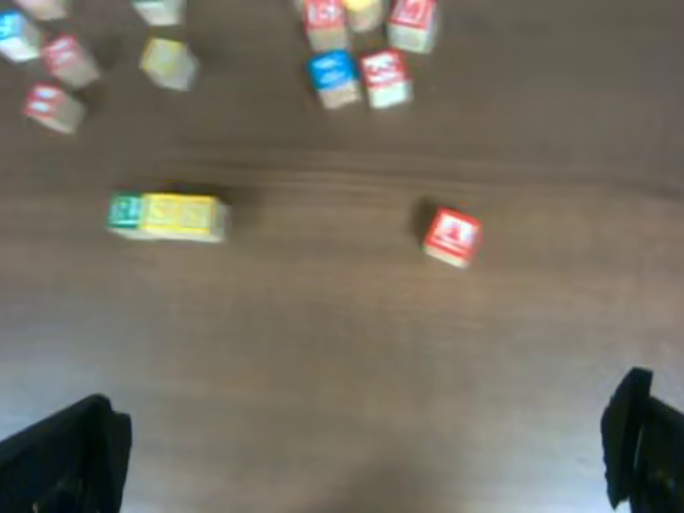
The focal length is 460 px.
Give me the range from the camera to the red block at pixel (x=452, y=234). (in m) 0.338
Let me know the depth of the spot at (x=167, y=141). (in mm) 435
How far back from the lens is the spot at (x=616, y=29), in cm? 38.4
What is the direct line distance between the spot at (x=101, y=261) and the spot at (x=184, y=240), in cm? 8.3
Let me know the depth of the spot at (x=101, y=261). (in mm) 418
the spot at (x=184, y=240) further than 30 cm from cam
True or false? True
